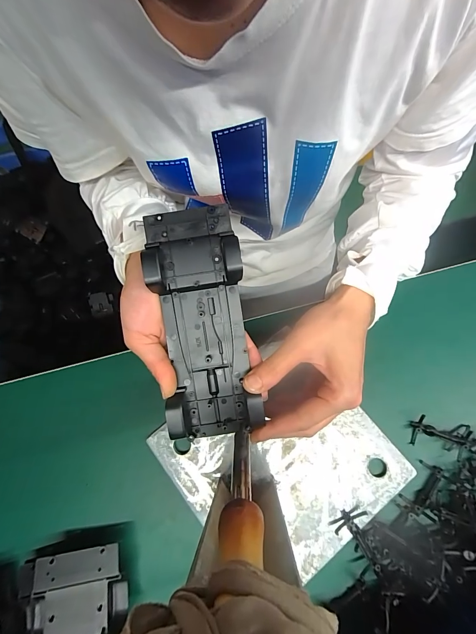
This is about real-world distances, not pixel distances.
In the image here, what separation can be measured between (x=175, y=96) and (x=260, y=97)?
6.1 centimetres

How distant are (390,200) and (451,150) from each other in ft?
0.222

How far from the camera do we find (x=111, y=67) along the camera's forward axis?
20.2cm

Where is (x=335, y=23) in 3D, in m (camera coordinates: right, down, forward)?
(0.057, -0.173, 0.176)

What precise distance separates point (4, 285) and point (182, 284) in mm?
1024

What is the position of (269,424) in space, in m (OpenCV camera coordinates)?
(0.027, 0.090, 0.250)

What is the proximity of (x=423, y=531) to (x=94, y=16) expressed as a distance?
47.9cm

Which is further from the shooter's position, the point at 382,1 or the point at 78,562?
the point at 78,562

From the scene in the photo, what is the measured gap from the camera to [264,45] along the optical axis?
0.623ft

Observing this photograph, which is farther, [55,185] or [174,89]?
[55,185]

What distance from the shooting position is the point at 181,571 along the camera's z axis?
27.8 cm

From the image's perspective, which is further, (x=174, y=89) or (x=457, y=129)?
(x=457, y=129)

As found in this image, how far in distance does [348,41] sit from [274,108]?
0.058m

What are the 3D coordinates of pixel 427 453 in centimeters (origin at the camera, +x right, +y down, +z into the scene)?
(19.6, 14.2, 31.0)

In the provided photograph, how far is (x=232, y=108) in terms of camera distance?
0.225 meters

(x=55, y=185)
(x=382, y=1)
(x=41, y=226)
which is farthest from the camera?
(x=41, y=226)

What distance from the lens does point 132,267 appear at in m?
0.268

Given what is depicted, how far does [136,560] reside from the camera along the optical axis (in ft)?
0.938

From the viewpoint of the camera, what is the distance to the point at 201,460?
30.4 cm

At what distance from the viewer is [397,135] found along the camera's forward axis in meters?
0.282

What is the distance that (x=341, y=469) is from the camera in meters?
0.300

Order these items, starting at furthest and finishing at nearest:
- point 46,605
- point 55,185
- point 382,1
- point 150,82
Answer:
point 55,185 > point 46,605 > point 150,82 > point 382,1
